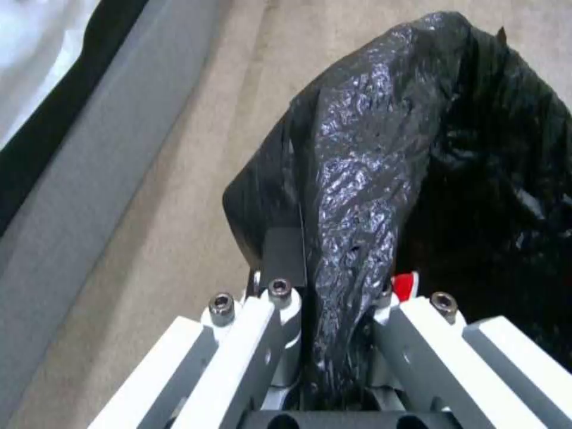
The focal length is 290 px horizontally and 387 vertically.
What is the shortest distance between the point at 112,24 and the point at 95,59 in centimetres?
6.3

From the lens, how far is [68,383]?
45.2 cm

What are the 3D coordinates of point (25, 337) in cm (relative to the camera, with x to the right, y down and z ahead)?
(-39.0, 13.4, 42.9)

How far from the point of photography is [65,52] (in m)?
0.344

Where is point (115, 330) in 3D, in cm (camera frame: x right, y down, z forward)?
(-29.0, 14.3, 48.6)

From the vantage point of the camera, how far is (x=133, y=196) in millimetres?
600

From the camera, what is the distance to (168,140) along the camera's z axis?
0.674 meters

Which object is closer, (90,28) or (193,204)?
(90,28)

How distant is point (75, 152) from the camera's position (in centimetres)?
44.1

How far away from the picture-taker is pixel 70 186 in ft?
1.455

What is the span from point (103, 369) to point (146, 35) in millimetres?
453

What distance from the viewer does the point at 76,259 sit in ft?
1.612

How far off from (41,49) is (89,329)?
337 mm

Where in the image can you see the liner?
[351, 179]

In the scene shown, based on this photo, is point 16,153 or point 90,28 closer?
point 16,153

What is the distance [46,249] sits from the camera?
430mm

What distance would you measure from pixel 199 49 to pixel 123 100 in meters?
0.305

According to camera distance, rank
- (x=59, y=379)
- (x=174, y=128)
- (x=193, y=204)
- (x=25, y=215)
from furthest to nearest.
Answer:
(x=174, y=128) → (x=193, y=204) → (x=59, y=379) → (x=25, y=215)
